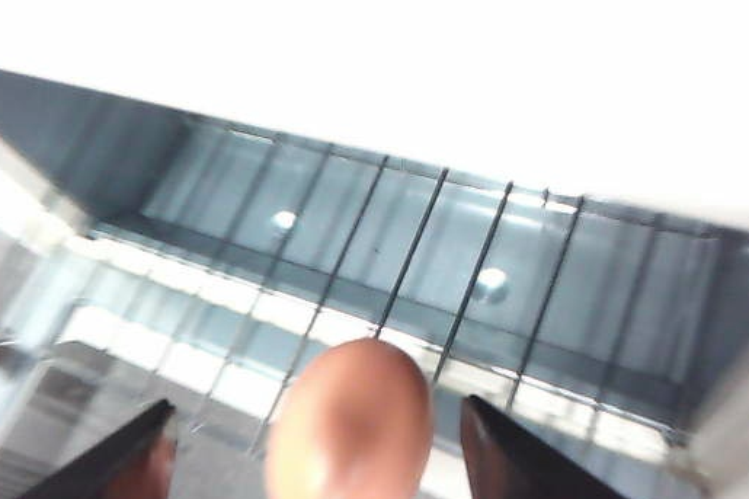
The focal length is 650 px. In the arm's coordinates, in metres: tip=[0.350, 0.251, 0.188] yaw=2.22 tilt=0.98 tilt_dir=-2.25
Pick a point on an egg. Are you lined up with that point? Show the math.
Egg: at (348, 444)
Where the gripper would land if it went straight down: (381, 478)
Gap right in the picture ≈ -0.006 m
Gap up in the picture ≈ 0.007 m
Picture right, in the arm's axes = (cos(yaw), sin(yaw)) = (cos(2.22), sin(2.22)) = (-0.605, 0.797)
Picture up, in the arm's axes = (-sin(yaw), cos(yaw)) = (-0.797, -0.605)
Move = gap right × picture right + gap up × picture up = -0.006 × (-0.605, 0.797) + 0.007 × (-0.797, -0.605) = (-0.002, -0.009) m
Target = tip + move = (0.350, 0.251) + (-0.002, -0.009) = (0.348, 0.242) m
Length of the move = √((-0.002)² + (-0.009)²) = 0.009 m
Lined up (within 0.02 m)? 0.009 < 0.02, so yes
